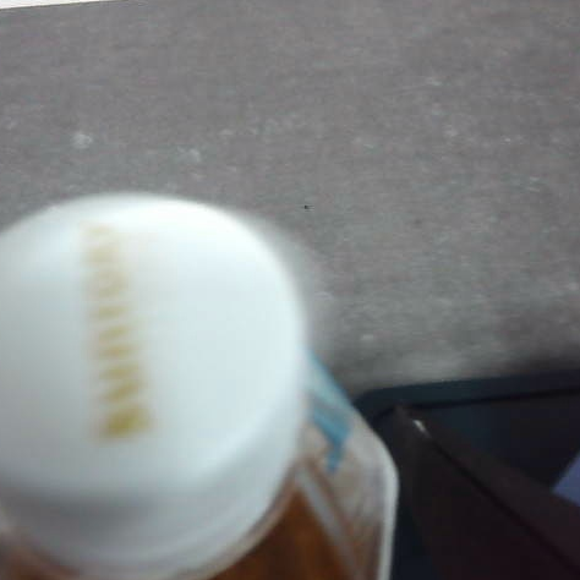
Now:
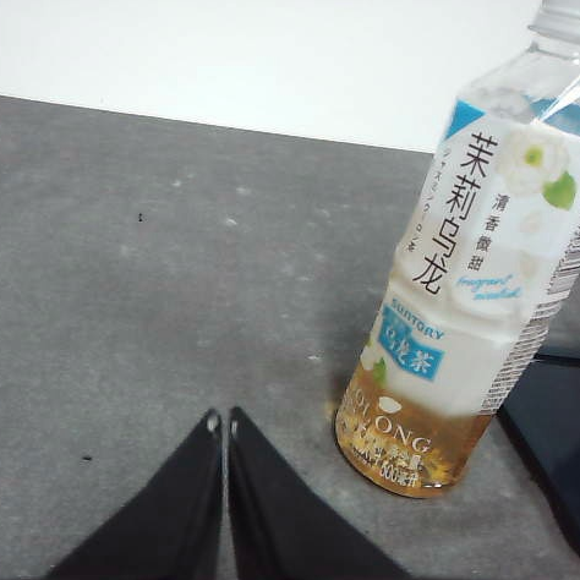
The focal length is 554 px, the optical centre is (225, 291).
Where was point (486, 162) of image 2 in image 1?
out of view
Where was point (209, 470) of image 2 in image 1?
on the gripper
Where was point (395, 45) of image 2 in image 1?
out of view
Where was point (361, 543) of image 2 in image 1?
on the gripper
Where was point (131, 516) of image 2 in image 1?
on the gripper
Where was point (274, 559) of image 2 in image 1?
on the gripper
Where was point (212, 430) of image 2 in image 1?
on the gripper
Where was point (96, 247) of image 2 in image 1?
out of view
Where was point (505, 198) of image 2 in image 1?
out of view
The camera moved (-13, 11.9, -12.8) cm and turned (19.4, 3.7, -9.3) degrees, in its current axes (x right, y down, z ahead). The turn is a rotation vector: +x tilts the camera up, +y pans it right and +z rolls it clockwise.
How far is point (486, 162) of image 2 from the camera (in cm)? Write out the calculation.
Same point in image 1: out of view, so can't triangulate
Depth ≈ 18.1 cm
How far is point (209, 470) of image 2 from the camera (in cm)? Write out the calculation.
Same point in image 1: it moves with the camera, so can't triangulate
Depth ≈ 9.3 cm
